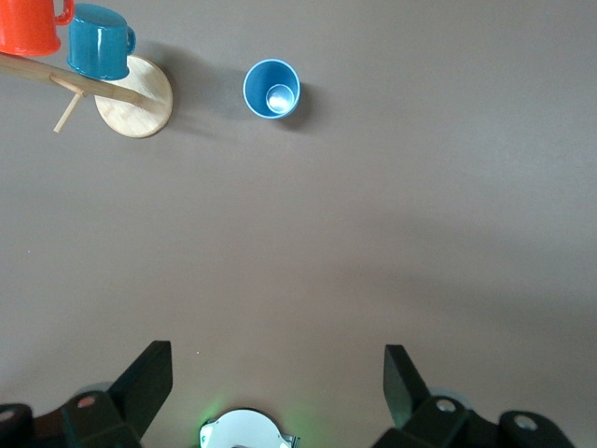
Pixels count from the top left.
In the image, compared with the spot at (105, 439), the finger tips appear higher.
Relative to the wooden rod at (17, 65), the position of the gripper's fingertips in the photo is lower.
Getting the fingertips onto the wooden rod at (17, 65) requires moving 275 mm to the left, 207 mm up and 215 mm forward.
